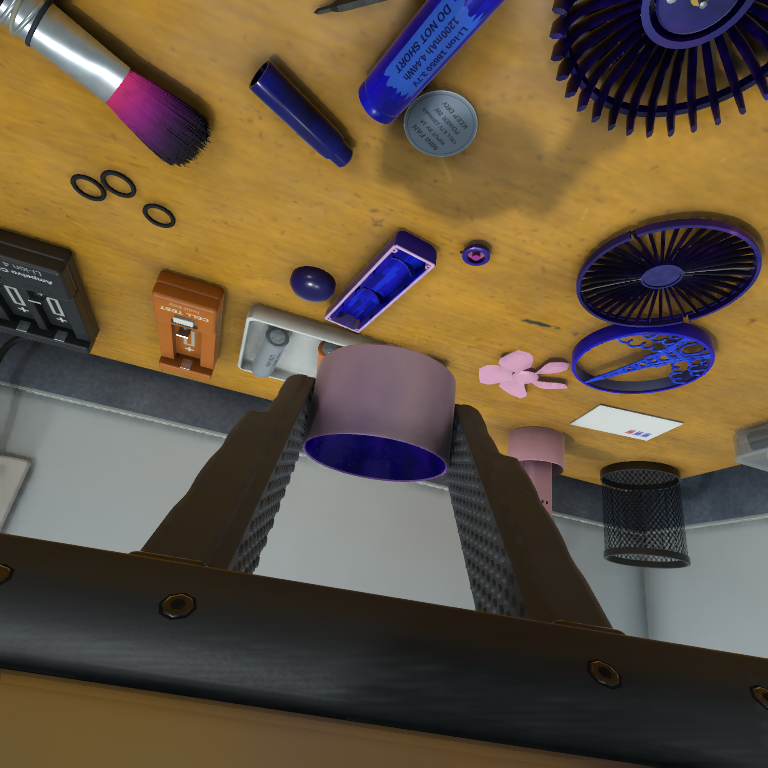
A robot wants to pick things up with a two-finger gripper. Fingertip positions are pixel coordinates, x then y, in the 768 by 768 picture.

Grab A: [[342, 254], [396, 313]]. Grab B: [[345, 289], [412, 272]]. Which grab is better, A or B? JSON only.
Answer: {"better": "A", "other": "too_narrow"}

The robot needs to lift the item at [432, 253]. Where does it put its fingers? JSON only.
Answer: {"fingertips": [[340, 266], [409, 298]]}

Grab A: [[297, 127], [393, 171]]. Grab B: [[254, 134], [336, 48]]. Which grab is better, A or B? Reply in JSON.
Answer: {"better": "B", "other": "finger_hits_object"}

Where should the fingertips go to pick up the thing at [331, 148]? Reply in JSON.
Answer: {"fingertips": [[285, 134], [333, 88]]}

